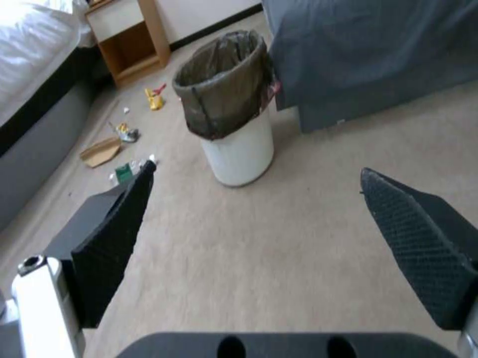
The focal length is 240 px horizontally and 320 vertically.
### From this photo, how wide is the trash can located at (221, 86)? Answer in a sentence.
The physical width of the trash can located at (221, 86) comes out to 22.2 cm.

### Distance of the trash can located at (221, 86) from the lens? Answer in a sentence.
From the lens, the trash can located at (221, 86) is about 53.8 cm away.

